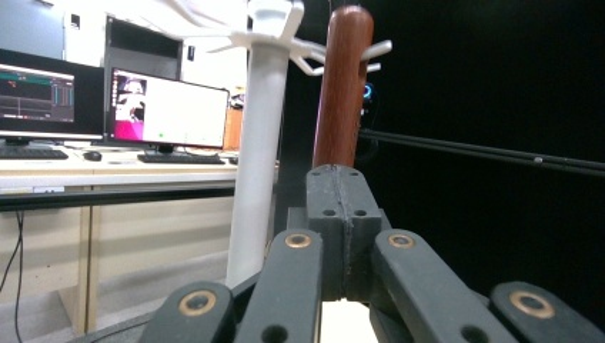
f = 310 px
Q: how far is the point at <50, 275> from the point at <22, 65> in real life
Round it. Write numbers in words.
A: eighty-three centimetres
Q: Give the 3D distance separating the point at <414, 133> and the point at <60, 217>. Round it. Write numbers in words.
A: one hundred forty-three centimetres
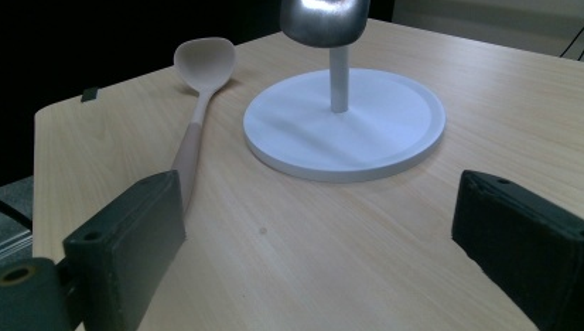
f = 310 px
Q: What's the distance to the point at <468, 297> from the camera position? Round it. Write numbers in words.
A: eighteen centimetres
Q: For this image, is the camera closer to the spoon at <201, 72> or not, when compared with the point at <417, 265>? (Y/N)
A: N
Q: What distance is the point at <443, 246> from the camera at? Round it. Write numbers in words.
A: twenty centimetres
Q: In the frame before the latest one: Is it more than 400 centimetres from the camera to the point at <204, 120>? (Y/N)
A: N
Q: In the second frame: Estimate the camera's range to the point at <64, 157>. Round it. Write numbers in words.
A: thirty-three centimetres
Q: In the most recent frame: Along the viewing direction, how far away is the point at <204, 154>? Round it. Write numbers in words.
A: thirty-one centimetres
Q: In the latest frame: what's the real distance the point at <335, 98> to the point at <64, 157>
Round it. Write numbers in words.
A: thirty centimetres
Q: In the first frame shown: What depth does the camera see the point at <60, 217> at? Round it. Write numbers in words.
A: one hundred fourteen centimetres
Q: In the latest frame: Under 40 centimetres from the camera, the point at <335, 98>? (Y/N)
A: Y
